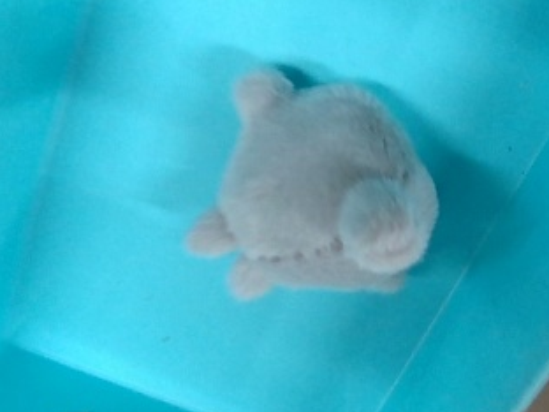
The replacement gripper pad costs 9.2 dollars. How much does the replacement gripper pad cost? 9.2 dollars
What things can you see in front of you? I can see a small fuzzy plush toy lying on a turquoise surface.
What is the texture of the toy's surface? Soft and fuzzy
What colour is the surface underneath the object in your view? The surface is turquoise blue.
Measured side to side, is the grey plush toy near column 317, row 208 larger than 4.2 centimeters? Yes.
